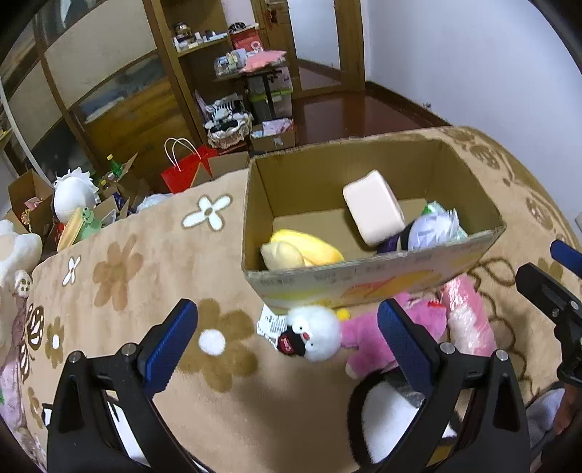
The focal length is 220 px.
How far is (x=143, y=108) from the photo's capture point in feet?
3.045

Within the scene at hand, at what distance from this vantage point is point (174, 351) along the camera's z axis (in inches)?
3.01

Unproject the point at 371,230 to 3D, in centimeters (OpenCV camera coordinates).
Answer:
(9.3, -0.8, 23.8)

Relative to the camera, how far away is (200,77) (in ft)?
3.370

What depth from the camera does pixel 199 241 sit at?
12.90 inches

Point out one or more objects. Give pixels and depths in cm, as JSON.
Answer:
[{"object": "pink wrapped pack", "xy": [467, 320], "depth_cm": 17.2}, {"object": "red bag", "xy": [182, 171], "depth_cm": 73.9}, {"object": "white fluffy toy", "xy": [317, 337], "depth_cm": 19.3}, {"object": "white-lilac plush", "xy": [433, 233], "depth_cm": 16.7}, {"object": "pink swirl-roll plush", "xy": [373, 207], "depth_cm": 23.6}, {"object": "cardboard box", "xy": [364, 280], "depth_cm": 17.4}]

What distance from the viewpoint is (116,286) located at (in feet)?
0.974

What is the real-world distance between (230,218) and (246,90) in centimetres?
131.1

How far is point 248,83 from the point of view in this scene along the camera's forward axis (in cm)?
118.4

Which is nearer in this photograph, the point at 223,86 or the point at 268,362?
the point at 268,362

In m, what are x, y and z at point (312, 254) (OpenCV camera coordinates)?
(0.019, 0.013, 0.176)

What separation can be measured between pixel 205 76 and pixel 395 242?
4.651 ft

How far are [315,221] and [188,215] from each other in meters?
0.220

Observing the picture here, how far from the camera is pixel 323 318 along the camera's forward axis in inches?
7.86

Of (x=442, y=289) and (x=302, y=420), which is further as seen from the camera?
(x=442, y=289)

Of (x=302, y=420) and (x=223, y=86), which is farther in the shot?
(x=223, y=86)

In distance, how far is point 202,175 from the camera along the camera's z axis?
2.517 feet

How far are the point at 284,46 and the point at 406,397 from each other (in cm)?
198.8
